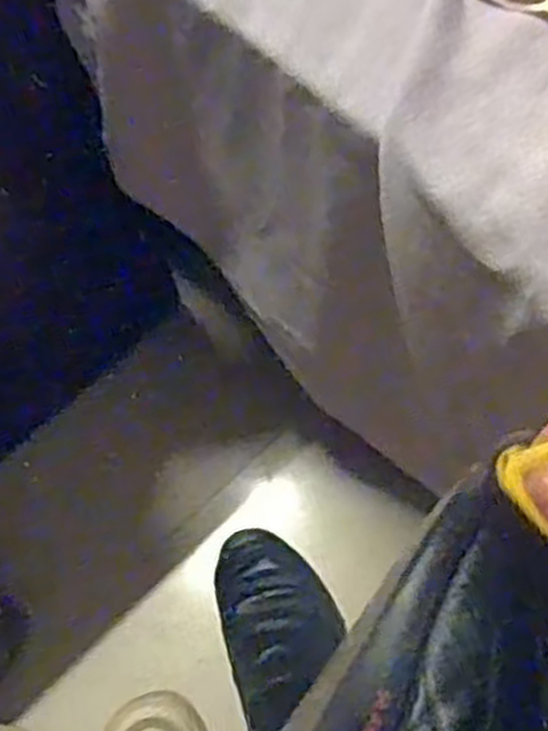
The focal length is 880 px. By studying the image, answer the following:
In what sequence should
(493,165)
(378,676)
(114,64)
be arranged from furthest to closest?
(114,64), (493,165), (378,676)

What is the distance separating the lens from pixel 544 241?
443 mm

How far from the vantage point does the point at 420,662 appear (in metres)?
0.303

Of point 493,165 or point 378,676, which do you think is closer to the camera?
point 378,676

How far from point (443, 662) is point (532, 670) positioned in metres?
0.035

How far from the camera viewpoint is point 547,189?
446 millimetres

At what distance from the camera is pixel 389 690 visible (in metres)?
0.296

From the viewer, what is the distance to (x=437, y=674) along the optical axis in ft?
0.991

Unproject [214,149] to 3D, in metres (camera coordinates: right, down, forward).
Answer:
(-0.042, -0.157, 0.644)

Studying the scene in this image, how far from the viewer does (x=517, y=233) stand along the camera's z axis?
44.8cm

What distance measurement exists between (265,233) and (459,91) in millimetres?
229

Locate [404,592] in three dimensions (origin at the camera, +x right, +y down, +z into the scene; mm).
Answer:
(47, 82, 317)

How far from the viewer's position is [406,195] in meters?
0.487

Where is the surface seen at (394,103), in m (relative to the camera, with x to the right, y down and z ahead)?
(0.066, -0.143, 0.478)

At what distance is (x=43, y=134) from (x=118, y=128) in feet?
0.512

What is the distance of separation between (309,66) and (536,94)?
0.130 m

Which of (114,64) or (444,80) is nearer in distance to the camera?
(444,80)

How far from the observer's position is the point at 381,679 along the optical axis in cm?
29.8

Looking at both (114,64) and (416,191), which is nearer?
(416,191)

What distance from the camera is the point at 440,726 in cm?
29.2

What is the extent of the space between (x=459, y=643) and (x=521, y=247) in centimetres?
21.9

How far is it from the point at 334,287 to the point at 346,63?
0.596ft

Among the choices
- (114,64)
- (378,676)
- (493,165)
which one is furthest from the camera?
(114,64)
